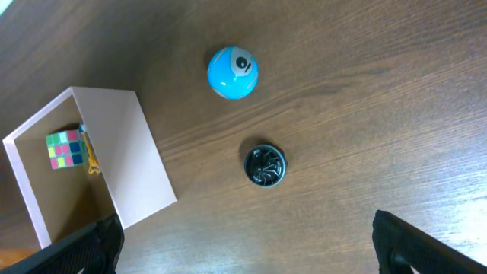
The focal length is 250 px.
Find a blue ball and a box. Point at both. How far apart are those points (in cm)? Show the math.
Blue ball: at (232, 73), depth ≈ 26.9 cm
Box: at (71, 197), depth ≈ 42.5 cm
Offset across the image ≈ 33.4 cm
Depth offset = 42.5 - 26.9 = 15.6 cm
Total distance = sqrt(offset across the image^2 + depth offset^2) = sqrt(33.4^2 + 15.6^2) = 36.9 cm
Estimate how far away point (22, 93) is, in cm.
52.5
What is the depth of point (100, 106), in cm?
32.6
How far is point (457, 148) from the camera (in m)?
0.243
